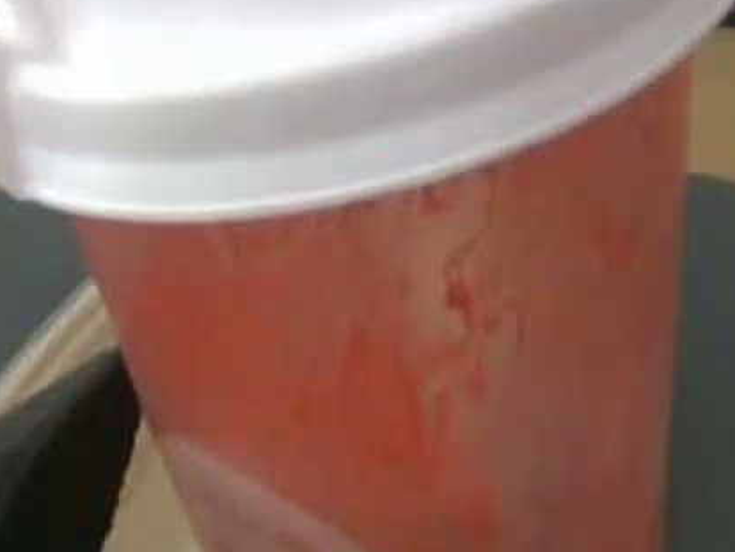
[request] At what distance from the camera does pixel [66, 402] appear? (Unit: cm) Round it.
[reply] approximately 11 cm
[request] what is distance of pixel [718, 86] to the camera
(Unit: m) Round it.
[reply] approximately 0.45 m
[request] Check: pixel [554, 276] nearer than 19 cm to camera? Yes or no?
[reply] yes
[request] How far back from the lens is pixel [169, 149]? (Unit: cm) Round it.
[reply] approximately 7 cm
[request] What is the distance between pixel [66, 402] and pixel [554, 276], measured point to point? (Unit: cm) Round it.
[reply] approximately 6 cm
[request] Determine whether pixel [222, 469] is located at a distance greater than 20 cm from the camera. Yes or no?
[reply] no
